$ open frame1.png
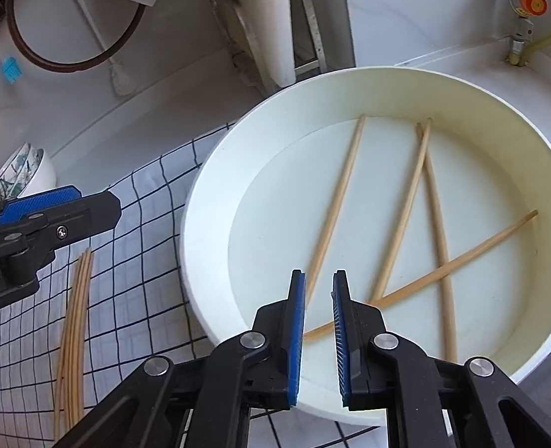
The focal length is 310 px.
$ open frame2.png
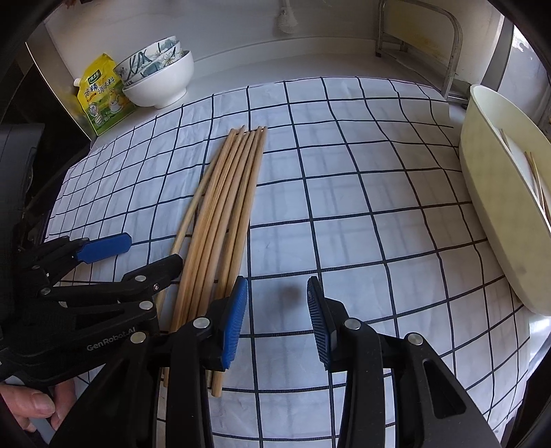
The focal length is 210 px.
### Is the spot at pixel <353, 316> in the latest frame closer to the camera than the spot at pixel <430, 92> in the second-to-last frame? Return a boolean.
True

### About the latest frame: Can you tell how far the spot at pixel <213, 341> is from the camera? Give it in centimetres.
7.2 cm

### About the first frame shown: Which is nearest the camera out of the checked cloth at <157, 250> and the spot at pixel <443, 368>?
The spot at pixel <443, 368>

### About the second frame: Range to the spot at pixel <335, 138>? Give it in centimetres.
17.6 cm

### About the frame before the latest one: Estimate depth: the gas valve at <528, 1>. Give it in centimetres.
18.7 cm

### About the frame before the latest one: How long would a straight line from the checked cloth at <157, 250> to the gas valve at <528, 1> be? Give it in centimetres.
50.7 cm

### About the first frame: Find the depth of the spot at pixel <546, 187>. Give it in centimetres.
15.8 cm

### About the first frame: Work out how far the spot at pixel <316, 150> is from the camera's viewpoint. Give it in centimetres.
27.5 cm

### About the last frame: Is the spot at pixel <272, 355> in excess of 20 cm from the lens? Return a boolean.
False

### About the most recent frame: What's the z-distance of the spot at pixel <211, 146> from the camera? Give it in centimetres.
19.4 cm

